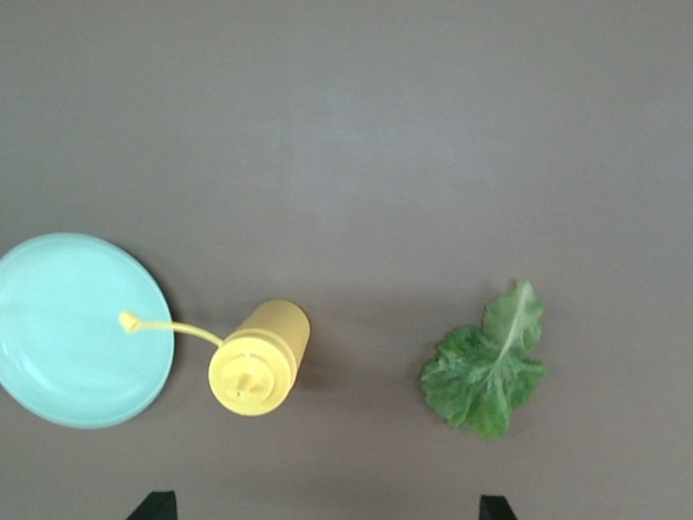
1. If the yellow bottle at pixel (253, 368) were in the middle of the frame, which direction, right or left, would the camera turn to put the lettuce leaf at pixel (480, 377) there instead?
Right
2. After swapping the lettuce leaf at pixel (480, 377) with the yellow bottle at pixel (253, 368), is the yellow bottle at pixel (253, 368) on the right or left side of the lettuce leaf at pixel (480, 377), as seen by the camera?
Right
